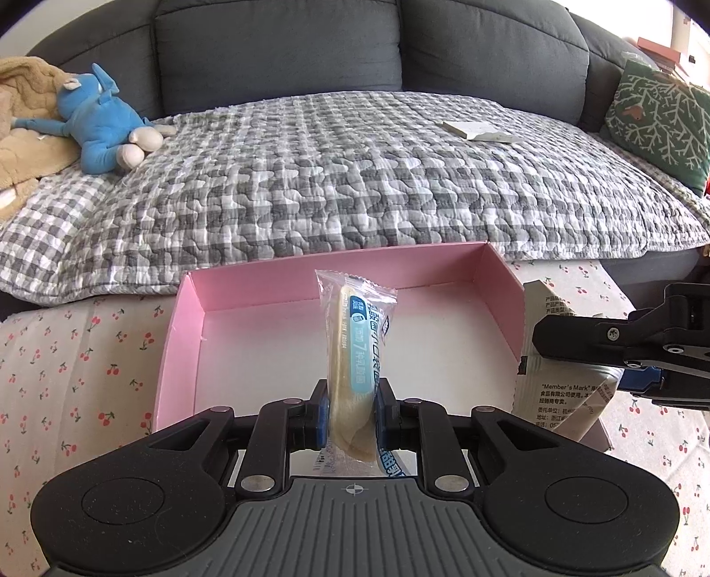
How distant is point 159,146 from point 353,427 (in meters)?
0.537

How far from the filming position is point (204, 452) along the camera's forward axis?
0.068 metres

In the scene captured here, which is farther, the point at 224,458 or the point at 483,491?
the point at 224,458

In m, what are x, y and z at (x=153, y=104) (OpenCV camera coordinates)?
(-0.457, -0.457, 0.539)

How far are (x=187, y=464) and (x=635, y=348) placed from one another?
131mm

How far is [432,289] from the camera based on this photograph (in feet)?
0.927

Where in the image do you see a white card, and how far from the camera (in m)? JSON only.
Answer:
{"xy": [482, 131], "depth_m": 0.382}

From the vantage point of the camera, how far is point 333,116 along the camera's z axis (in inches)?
18.39

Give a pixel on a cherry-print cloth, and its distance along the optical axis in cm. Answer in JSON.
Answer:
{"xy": [76, 364], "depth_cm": 21.7}

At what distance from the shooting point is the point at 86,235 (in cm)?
28.2

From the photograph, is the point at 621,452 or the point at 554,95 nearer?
the point at 621,452

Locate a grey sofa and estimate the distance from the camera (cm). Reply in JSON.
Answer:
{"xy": [275, 49], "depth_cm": 52.5}

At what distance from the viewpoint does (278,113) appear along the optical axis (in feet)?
1.644

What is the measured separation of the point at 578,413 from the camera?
0.111 metres

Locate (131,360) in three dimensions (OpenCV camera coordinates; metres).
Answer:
(-0.188, 0.044, 0.229)

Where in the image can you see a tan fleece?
[22, 147]

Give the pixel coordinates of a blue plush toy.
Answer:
(96, 120)

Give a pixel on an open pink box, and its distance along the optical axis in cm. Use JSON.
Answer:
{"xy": [187, 329], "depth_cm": 21.5}

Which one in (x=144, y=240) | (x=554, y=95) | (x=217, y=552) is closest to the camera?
(x=217, y=552)

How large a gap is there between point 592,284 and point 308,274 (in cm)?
30.8

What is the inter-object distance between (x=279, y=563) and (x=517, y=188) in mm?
368

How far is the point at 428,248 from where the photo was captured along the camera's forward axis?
257mm

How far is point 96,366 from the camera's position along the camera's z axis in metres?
0.219
